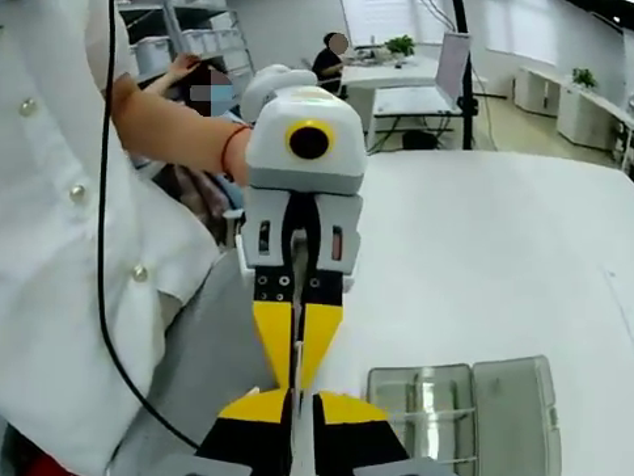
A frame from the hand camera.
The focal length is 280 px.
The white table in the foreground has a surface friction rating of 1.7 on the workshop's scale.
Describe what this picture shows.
A person in a white top with pearl-like buttons stands by a white table with a white, yellow-tipped gripper in front of them, while a see-through compartment case lies open on the table and other people are in the office behind.

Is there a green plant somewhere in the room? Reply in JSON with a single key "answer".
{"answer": "yes"}

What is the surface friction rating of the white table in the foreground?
1.7 on the workshop's scale

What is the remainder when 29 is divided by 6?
The remainder is 5, because 6 times 4 is 24 and 29 minus 24 is 5.

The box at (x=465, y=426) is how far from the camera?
21 centimetres

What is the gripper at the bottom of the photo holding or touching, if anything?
Its yellow-tipped jaws seem to be closed around a thin, light-coloured item that the other gripper's tips also meet.

